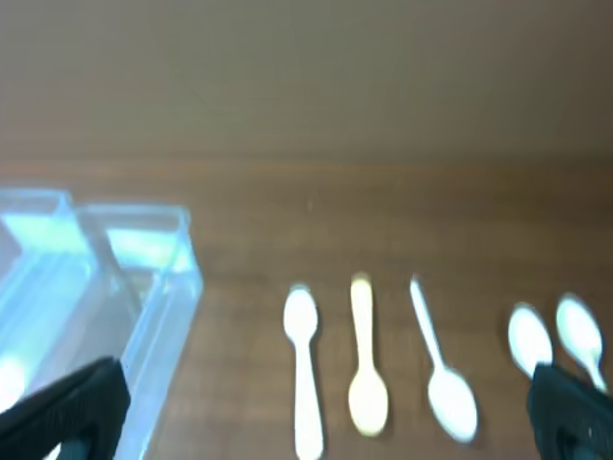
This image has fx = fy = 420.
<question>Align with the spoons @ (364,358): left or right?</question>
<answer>Right.</answer>
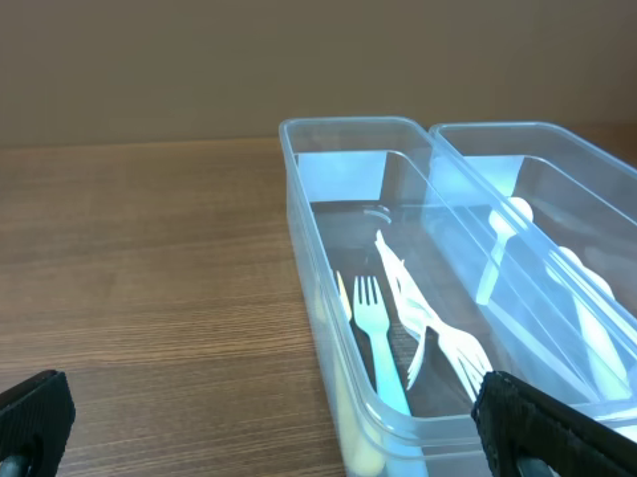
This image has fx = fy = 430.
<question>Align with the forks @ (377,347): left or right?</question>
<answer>Right.</answer>
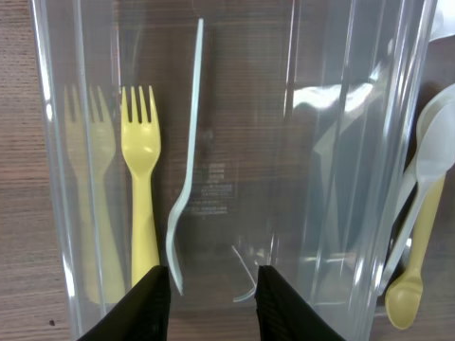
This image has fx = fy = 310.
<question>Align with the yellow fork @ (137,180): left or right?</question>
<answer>Left.</answer>
